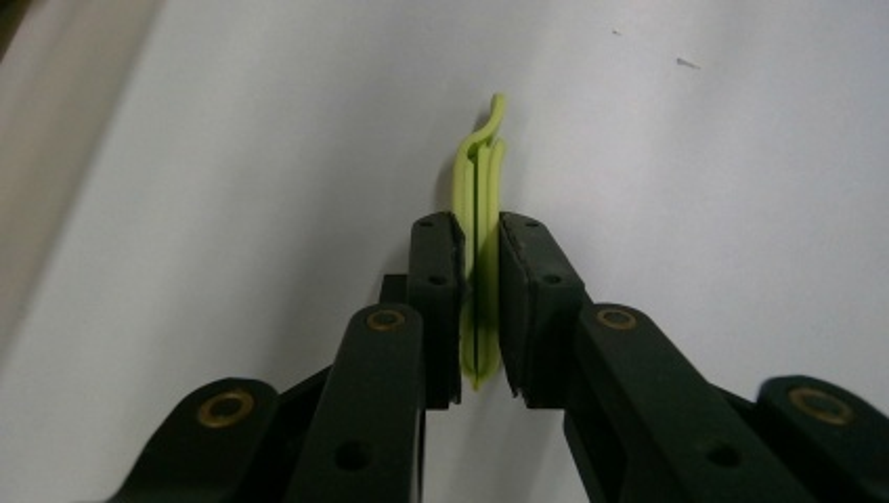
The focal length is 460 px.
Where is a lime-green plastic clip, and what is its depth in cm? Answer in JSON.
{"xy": [479, 151], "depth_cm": 9.4}
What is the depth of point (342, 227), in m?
0.12
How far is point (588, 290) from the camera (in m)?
0.11
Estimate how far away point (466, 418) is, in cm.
10.8
